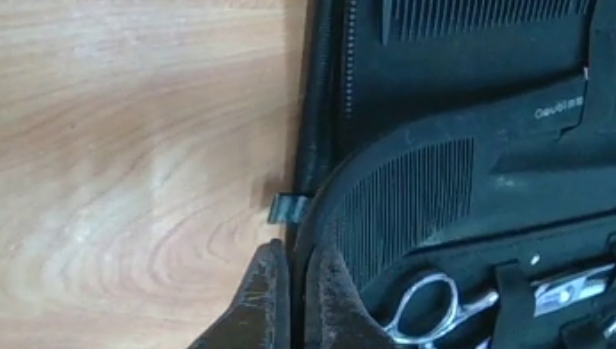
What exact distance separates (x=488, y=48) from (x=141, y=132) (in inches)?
4.16

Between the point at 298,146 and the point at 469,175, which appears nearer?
the point at 298,146

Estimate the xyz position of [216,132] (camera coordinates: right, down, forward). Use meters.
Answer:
(-0.023, -0.010, 0.192)

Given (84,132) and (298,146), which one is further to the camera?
(298,146)

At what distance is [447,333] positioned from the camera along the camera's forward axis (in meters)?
0.25

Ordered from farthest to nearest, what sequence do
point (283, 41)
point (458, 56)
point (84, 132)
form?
1. point (458, 56)
2. point (283, 41)
3. point (84, 132)

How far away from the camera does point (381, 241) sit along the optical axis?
0.22 meters

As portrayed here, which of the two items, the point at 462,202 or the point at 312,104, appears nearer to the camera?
the point at 312,104

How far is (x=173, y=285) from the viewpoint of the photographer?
7.87 inches

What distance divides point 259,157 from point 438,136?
0.05 meters

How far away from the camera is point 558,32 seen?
0.791ft

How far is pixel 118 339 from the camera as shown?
196 mm

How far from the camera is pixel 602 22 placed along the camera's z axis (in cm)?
25.0

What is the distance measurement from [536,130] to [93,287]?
0.477 ft

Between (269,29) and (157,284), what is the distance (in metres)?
0.07

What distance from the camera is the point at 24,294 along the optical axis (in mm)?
178

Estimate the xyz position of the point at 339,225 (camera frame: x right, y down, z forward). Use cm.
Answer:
(0.8, 1.3, 20.3)

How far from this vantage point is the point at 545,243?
0.888 feet

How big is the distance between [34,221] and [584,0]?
177 mm

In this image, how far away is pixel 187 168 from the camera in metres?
0.19

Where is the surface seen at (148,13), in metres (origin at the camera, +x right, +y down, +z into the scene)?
(-0.036, -0.036, 0.173)

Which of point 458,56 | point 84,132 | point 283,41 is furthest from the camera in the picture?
point 458,56

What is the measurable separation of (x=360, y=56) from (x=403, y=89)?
0.064ft
